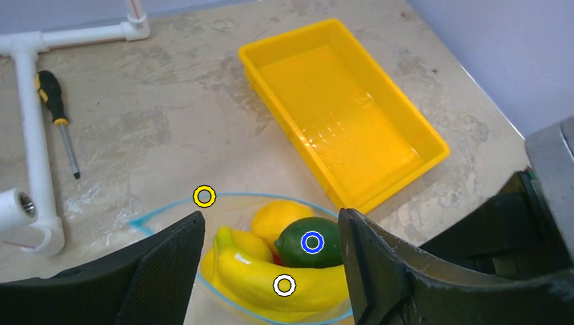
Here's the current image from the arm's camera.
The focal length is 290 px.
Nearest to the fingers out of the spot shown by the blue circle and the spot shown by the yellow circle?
Pretty sure it's the spot shown by the blue circle.
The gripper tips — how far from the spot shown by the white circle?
About 11 cm from the spot shown by the white circle.
